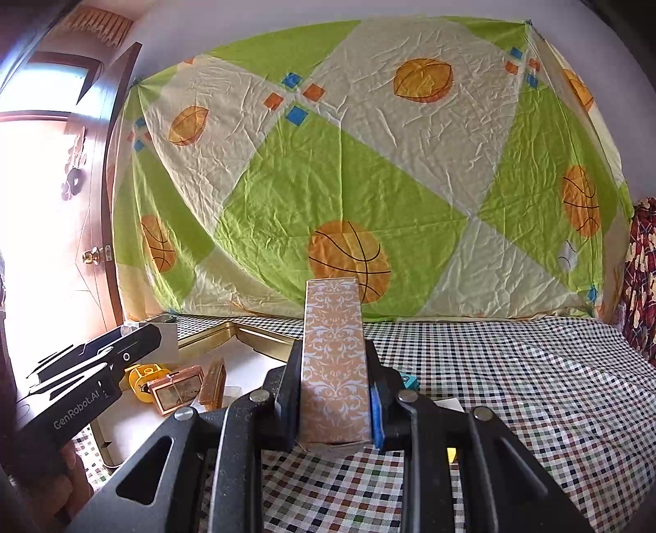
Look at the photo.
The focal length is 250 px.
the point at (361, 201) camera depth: 440 mm.
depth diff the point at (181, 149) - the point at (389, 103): 101 mm.
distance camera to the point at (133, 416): 200 mm.
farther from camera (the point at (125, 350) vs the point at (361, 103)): The point at (361, 103).
